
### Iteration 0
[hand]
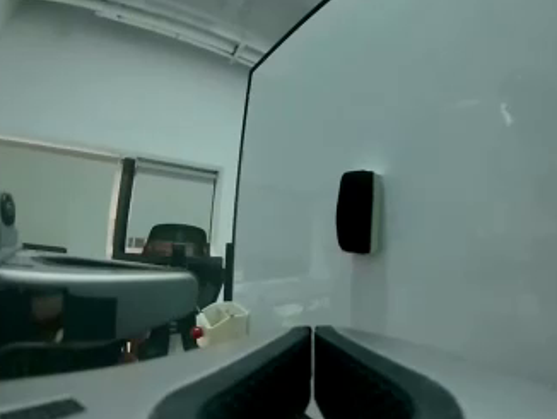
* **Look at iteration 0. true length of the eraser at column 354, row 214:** 0.111 metres

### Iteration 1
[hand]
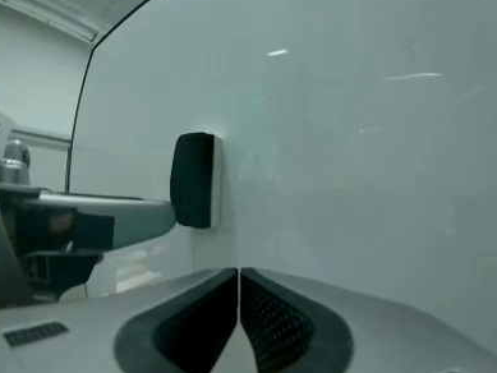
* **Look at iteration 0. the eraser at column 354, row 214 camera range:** 0.349 metres
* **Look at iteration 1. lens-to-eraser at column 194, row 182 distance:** 0.208 metres
